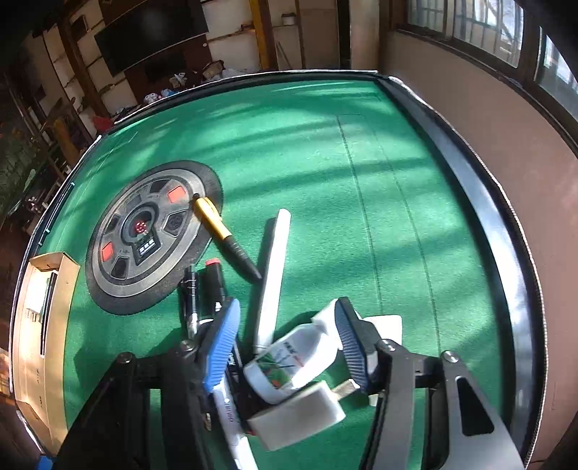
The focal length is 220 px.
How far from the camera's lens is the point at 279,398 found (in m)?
0.108

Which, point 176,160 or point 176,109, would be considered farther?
point 176,109

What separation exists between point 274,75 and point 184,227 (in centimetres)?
46.0

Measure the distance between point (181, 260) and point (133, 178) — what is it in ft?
0.721

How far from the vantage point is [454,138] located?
0.807ft

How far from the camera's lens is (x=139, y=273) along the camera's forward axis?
7.87 inches

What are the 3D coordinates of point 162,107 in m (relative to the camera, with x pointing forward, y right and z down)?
(0.455, -0.344, -0.373)

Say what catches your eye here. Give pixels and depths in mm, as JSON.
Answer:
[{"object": "white stick", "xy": [275, 268], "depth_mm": 175}, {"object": "gold pen", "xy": [213, 221], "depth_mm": 211}, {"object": "white plug-like block", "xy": [303, 412], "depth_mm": 93}, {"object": "small white bottle", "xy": [285, 365], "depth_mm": 117}]

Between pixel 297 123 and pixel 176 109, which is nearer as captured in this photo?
pixel 297 123

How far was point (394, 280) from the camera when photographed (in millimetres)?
169

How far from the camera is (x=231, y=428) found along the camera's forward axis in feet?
0.361

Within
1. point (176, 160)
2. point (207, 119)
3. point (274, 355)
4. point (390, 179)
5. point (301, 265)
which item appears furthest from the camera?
point (207, 119)

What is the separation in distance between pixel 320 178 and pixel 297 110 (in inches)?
7.21

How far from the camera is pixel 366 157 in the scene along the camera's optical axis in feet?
0.818

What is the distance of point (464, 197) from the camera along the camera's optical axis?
0.197 meters

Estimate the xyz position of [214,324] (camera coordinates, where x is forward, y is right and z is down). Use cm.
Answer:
(9.2, -3.3, 3.6)

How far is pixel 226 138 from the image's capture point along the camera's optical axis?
30.6 cm

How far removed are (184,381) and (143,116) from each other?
26.84 inches
